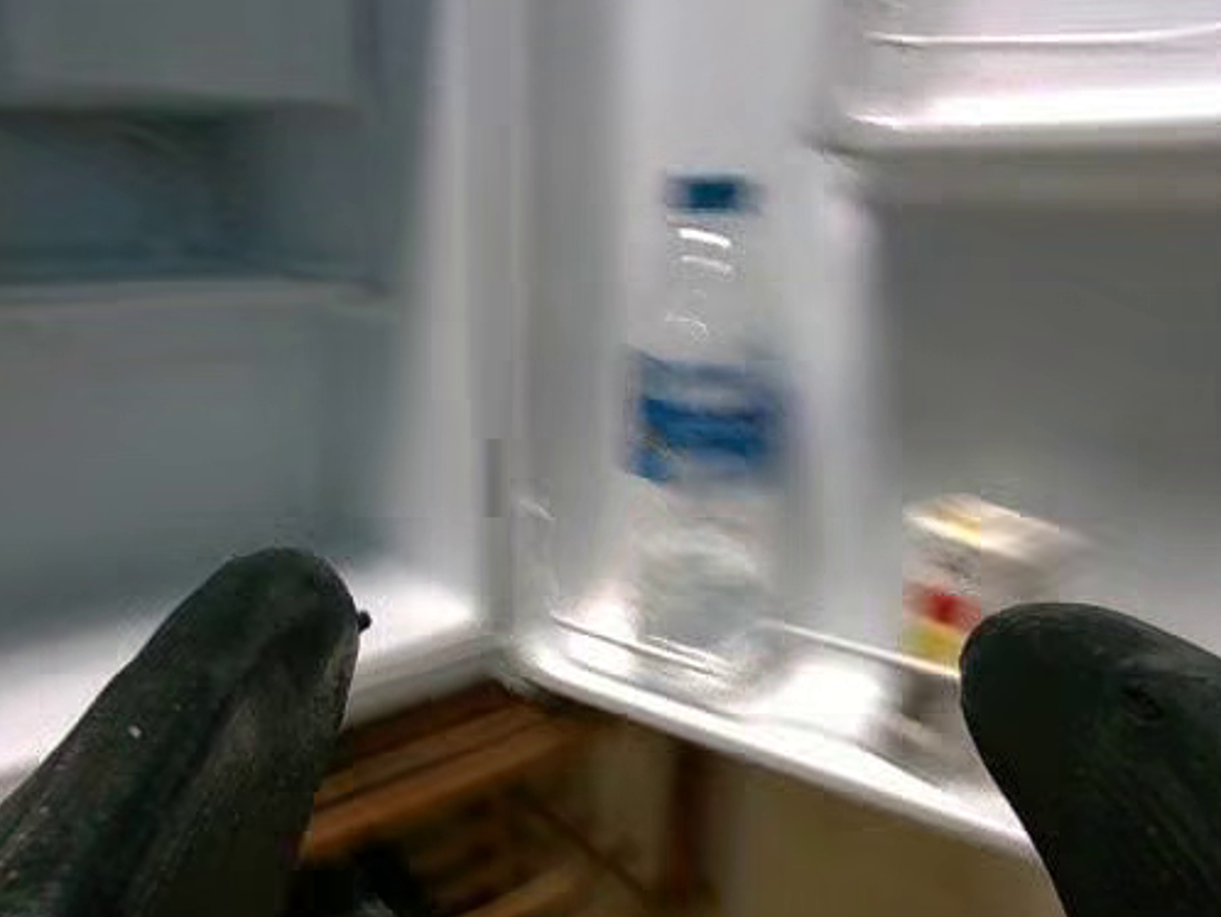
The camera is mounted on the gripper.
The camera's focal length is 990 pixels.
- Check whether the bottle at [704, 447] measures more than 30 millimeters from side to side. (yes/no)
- yes
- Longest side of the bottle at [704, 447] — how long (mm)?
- Maybe 202 millimeters.
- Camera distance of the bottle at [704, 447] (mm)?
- The bottle at [704, 447] sits about 397 millimeters away.
